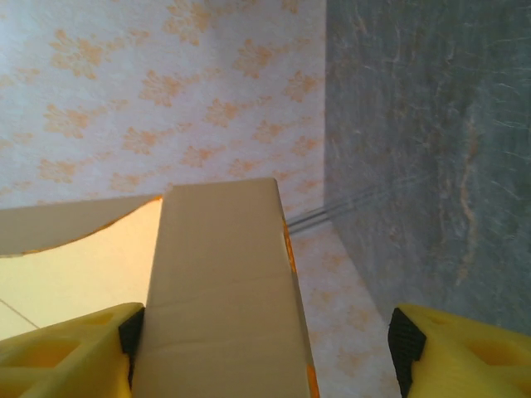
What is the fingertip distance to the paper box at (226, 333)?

1.7 cm

